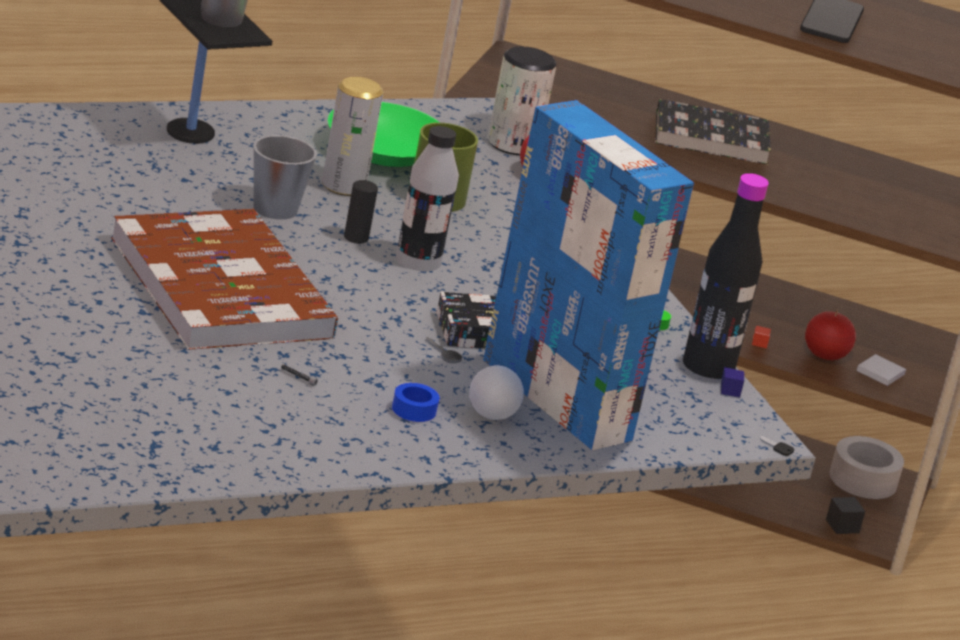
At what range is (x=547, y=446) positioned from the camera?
311.6 centimetres

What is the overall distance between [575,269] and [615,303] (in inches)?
2.69

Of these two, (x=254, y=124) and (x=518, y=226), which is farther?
(x=254, y=124)

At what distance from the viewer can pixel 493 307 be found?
10.843ft

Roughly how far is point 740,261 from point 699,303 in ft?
0.247

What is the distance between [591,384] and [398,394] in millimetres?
200

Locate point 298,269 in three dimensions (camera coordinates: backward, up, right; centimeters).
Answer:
(-330.0, 5.5, -19.9)

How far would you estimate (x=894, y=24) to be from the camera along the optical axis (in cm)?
439.5

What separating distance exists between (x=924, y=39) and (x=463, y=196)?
107.8 cm

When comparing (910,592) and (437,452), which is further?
(910,592)

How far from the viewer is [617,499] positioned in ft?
15.139

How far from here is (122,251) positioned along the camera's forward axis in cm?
332.0

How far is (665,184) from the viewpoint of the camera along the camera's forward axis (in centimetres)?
299.7

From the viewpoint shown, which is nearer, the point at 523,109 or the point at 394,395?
the point at 394,395

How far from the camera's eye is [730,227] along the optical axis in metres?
3.245

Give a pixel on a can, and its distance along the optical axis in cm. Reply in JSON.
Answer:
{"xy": [519, 96], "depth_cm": 368.4}

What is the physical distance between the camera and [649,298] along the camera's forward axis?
3060 millimetres

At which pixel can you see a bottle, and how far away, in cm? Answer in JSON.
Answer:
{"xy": [728, 286], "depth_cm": 325.5}

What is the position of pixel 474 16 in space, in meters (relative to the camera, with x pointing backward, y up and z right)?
(-6.193, 0.625, -0.011)
